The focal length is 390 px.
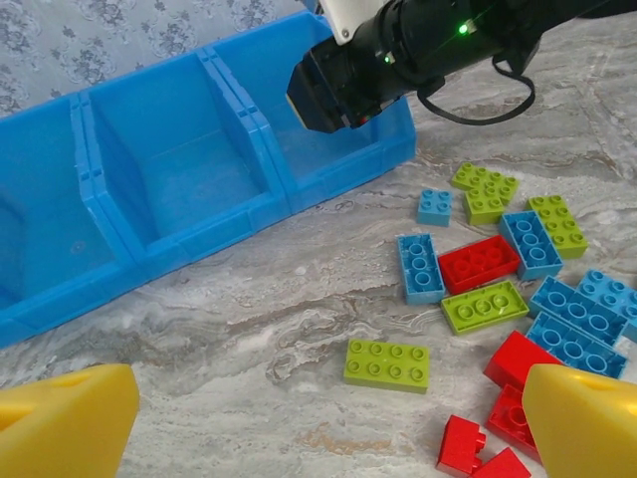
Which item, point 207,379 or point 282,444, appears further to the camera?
point 207,379

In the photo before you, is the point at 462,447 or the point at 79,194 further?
the point at 79,194

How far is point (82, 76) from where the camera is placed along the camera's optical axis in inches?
20.37

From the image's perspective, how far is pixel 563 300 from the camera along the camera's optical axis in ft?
1.02

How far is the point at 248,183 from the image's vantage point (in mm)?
473

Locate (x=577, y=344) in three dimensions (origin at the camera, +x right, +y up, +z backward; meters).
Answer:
(0.191, -0.078, -0.290)

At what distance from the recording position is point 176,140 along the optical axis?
0.53 m

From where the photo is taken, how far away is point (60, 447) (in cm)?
6.9

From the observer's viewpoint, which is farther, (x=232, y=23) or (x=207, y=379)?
(x=232, y=23)

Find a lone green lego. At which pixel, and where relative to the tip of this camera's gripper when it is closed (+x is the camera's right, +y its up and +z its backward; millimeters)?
[387, 362], offset (49, -61, -212)

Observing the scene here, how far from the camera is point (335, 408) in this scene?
12.06 inches

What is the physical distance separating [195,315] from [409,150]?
0.913 feet

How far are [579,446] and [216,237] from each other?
0.35 meters

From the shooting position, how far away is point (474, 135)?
1.575 feet

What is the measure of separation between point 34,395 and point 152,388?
0.972ft

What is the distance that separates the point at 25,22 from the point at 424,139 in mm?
498

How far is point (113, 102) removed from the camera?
46.3 centimetres

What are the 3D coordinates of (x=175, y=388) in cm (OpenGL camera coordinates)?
(-12.7, -12.8, -33.3)
